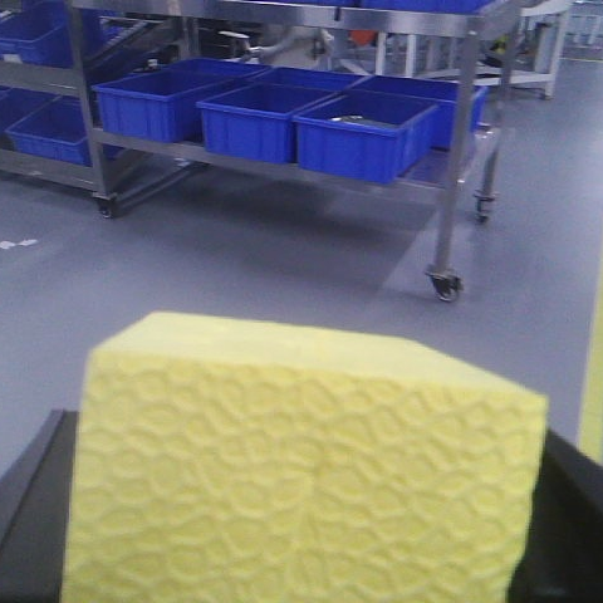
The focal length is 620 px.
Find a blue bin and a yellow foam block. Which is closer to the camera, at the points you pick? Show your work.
Blue bin: pixel (374, 151), depth ≈ 182.7 cm
Yellow foam block: pixel (260, 461), depth ≈ 7.4 cm
Comparison: 7.4 < 182.7
Answer: yellow foam block
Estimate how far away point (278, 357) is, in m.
0.077
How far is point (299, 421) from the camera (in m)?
0.074
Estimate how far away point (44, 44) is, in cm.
248.0
